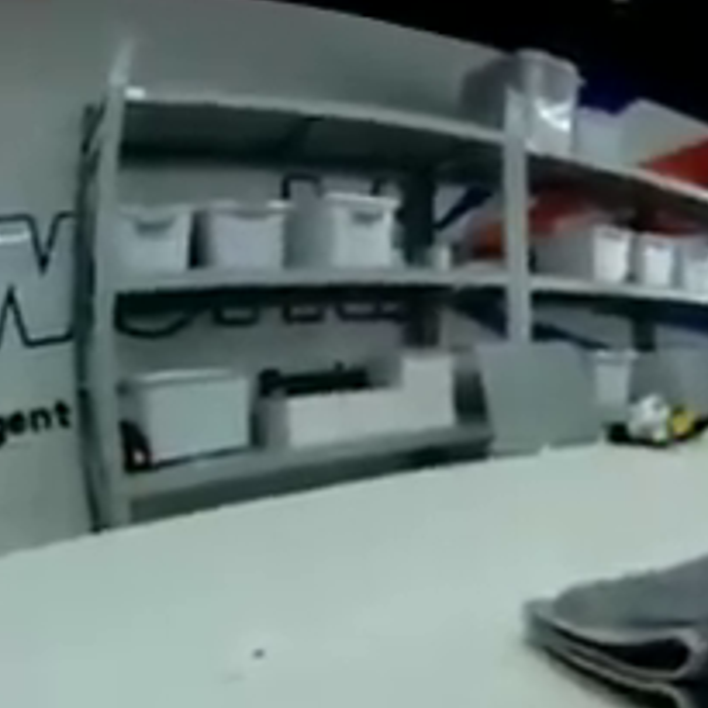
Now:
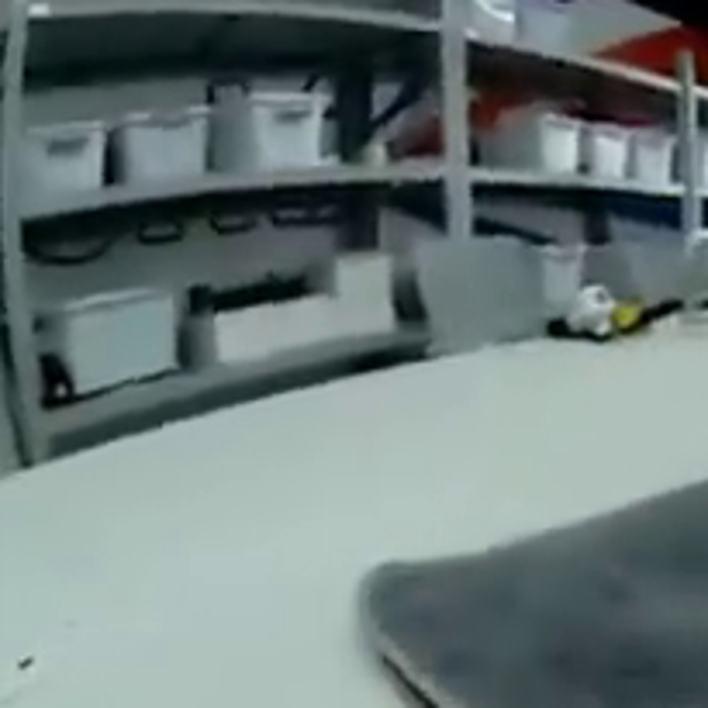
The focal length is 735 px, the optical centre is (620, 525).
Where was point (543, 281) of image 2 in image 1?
[596, 384]
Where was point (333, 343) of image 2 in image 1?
[397, 435]
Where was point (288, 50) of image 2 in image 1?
[361, 153]
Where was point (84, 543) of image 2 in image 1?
[261, 582]
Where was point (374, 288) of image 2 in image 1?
[437, 384]
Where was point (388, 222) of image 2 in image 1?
[450, 323]
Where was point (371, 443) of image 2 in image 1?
[486, 523]
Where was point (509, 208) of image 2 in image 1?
[564, 316]
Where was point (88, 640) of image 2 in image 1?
[310, 643]
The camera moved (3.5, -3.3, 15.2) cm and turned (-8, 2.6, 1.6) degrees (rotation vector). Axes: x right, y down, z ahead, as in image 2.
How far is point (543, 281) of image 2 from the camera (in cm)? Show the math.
Same point in image 1: (596, 384)
Lens distortion: too large to triangulate
Estimated depth ≈ 289.1 cm
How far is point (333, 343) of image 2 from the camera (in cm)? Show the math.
Same point in image 1: (397, 435)
Lens distortion: too large to triangulate
Estimated depth ≈ 222.5 cm
